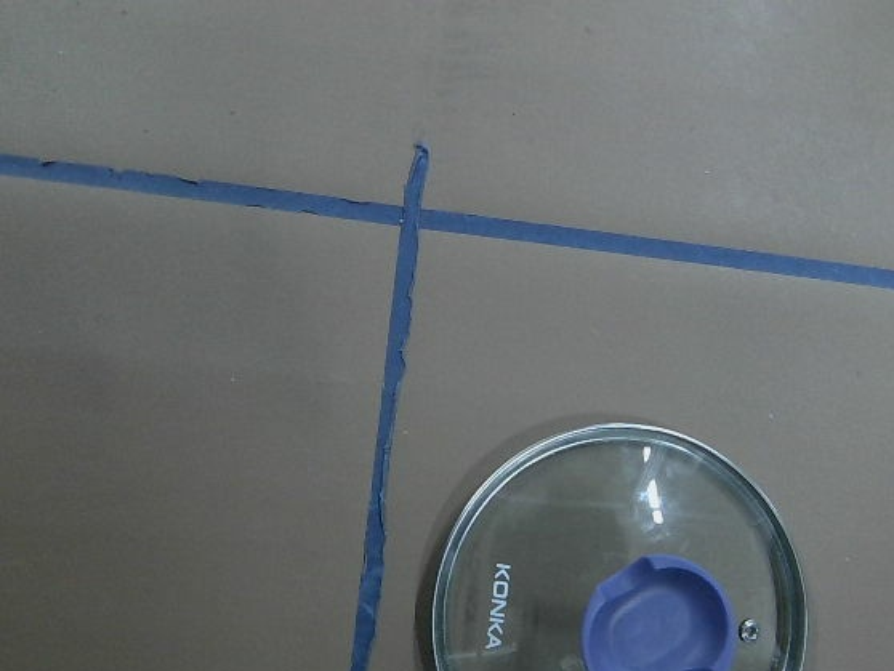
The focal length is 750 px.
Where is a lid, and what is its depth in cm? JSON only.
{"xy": [620, 623], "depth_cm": 29.6}
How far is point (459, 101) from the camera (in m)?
0.364
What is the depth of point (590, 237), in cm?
36.4
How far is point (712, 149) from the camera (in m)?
0.379
